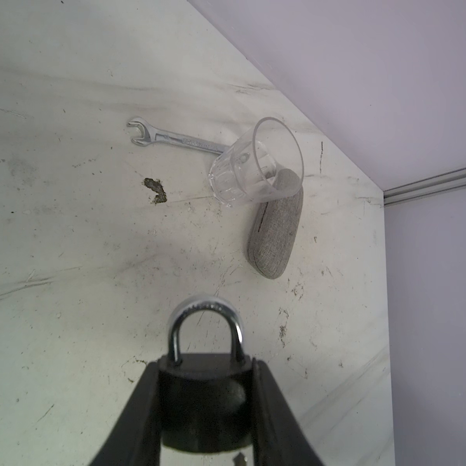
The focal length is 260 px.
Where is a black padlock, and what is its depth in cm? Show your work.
Pixel: (205, 381)
Endpoints: (159, 374), (252, 374)
Span in the image = 252 - 159 = 93 px
Physical span: about 3.0 cm
Depth = focal length * physical span / span in the image = 260 * 3.0 / 93 = 8.4 cm
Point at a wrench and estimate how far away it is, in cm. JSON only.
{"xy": [153, 134], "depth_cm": 29.5}
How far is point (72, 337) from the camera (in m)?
0.22
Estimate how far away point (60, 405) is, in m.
0.21
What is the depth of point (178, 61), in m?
0.34
